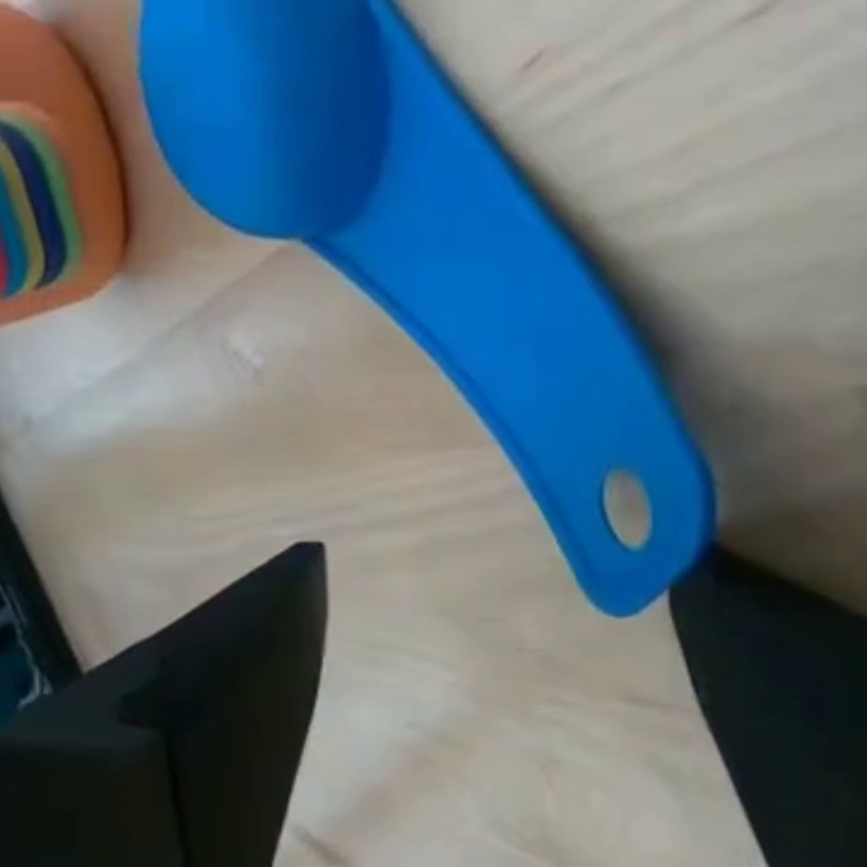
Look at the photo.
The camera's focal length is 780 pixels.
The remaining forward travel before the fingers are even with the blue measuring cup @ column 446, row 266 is 1 cm.
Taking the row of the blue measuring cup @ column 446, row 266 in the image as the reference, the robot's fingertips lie below it.
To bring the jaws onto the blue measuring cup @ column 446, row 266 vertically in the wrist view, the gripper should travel 4 cm up.
